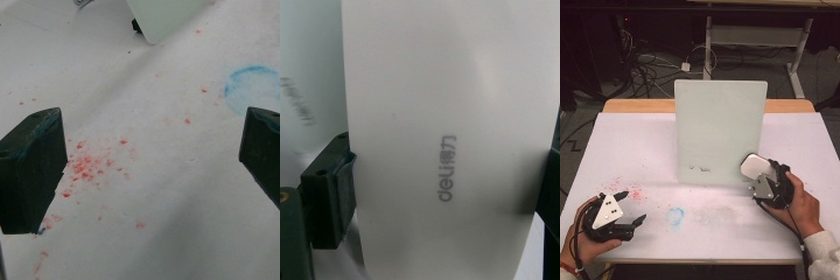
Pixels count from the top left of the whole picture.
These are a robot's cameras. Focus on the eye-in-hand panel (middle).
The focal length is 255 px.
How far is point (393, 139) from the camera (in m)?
0.083
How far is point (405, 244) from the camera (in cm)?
9.3
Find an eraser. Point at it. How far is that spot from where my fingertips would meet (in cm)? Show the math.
Where the fingertips would meet: at (440, 154), depth ≈ 11.2 cm
Eraser: at (454, 133), depth ≈ 8.1 cm
Forward = object depth − fingertip depth = 8.1 − 11.2 = -3.1 cm
Right of the fingertips ≈ 0.2 cm
Down from the fingertips ≈ -0.9 cm
Total distance = √(forward² + right² + down²) = √((-3.1)² + 0.2² + (-0.9)²) = 3.2 cm
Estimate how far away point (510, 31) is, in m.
0.072
